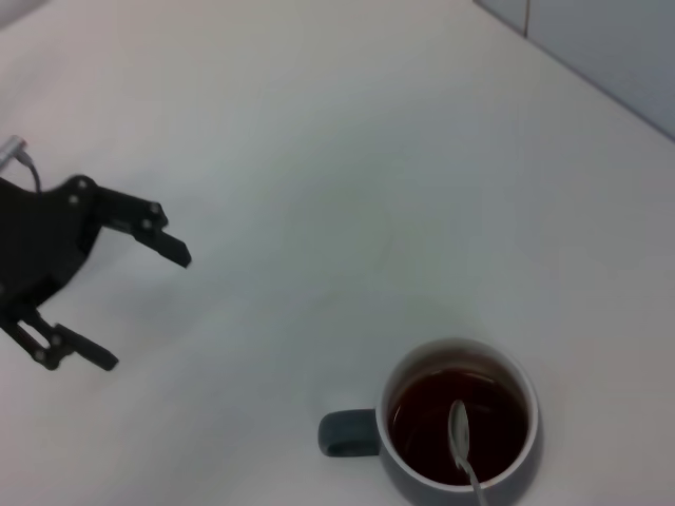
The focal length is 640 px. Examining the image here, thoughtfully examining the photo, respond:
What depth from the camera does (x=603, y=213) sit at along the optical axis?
1.473ft

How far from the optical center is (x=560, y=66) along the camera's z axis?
51.8cm

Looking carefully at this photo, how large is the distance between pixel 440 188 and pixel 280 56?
20.8 cm

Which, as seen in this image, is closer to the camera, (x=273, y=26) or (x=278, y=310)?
(x=278, y=310)

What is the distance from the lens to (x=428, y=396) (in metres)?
0.390

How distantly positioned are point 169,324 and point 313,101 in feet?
0.731

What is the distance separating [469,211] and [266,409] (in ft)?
0.662

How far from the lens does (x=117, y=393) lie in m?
0.450

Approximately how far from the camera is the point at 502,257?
0.446m

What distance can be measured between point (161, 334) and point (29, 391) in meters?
0.102

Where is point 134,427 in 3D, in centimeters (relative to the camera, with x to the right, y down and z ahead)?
(-14.2, 11.7, 43.5)

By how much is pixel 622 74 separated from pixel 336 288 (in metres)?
0.271

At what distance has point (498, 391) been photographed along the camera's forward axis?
38.2cm

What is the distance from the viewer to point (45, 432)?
1.461 feet

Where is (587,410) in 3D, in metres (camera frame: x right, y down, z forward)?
(0.147, 0.094, 0.388)

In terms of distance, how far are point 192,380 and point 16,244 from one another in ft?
0.540

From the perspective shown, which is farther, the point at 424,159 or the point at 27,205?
the point at 424,159

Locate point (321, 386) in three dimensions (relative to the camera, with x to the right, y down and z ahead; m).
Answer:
(-0.016, 0.088, 0.425)

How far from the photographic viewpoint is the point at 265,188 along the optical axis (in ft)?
1.678

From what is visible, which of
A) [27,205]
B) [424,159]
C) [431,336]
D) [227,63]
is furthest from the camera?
[227,63]

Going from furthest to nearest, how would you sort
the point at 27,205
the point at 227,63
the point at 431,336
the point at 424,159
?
the point at 227,63 → the point at 424,159 → the point at 431,336 → the point at 27,205

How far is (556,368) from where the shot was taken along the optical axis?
15.89 inches

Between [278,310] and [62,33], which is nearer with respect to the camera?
[278,310]
